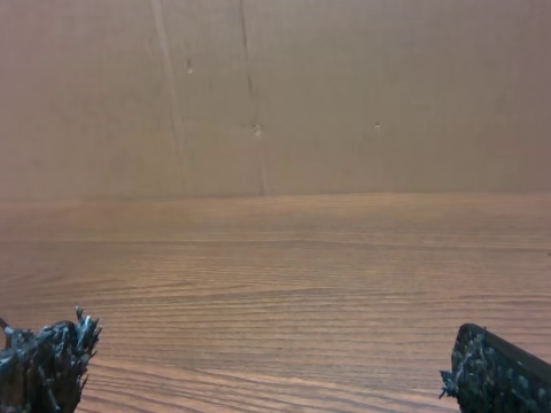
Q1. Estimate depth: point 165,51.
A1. Approx. 23.6 in.

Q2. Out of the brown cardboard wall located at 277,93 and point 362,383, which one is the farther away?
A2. The brown cardboard wall located at 277,93.

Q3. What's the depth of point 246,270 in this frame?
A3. Approx. 18.0 in.

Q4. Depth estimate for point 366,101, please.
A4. Approx. 22.2 in.

